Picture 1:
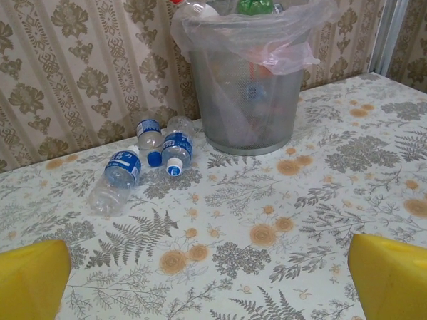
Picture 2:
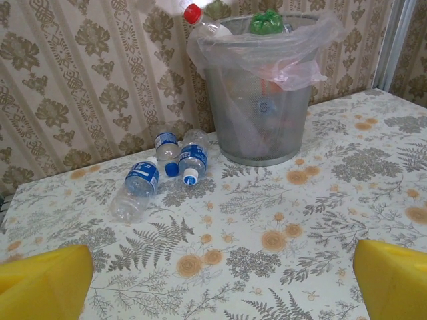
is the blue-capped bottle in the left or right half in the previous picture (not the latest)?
left

